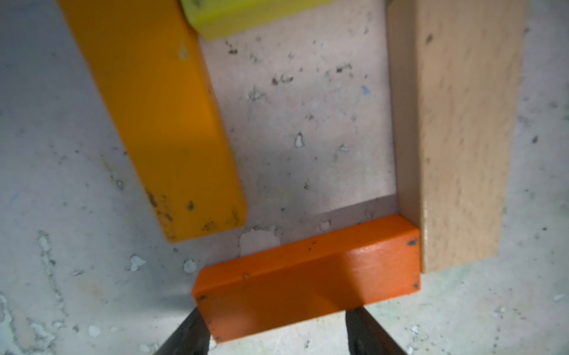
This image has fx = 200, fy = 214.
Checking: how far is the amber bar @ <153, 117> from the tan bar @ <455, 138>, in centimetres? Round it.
9 centimetres
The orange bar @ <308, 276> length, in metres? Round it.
0.09 metres
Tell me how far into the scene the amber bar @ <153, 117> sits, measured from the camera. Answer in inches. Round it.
2 inches
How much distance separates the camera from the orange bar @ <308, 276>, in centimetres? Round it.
8 centimetres
